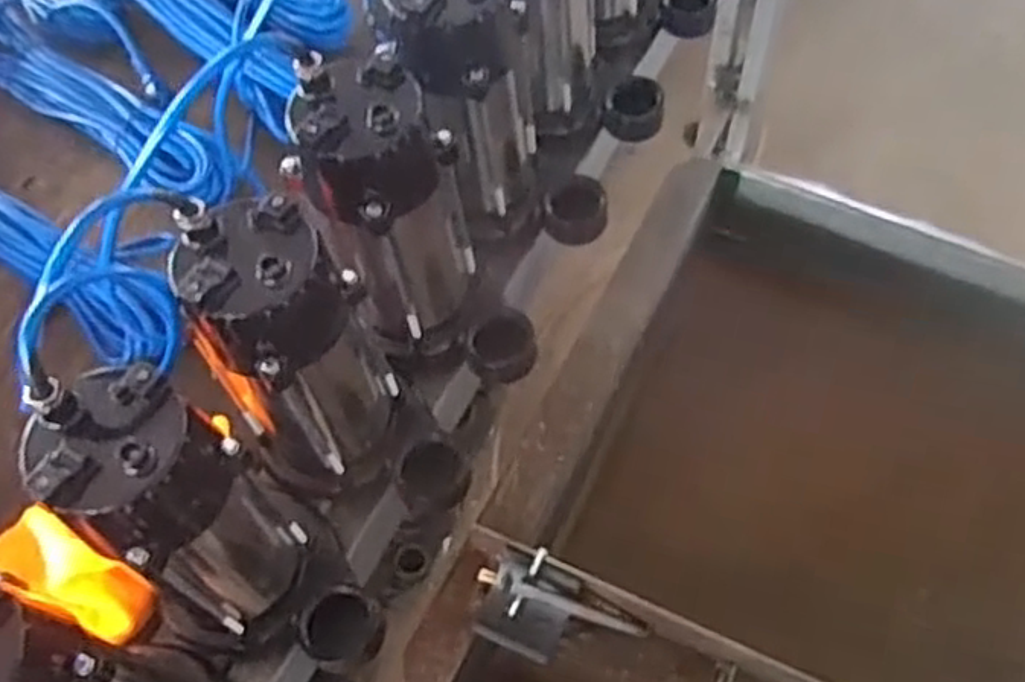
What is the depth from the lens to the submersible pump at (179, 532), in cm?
57.2
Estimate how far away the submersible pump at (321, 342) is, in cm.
62.7
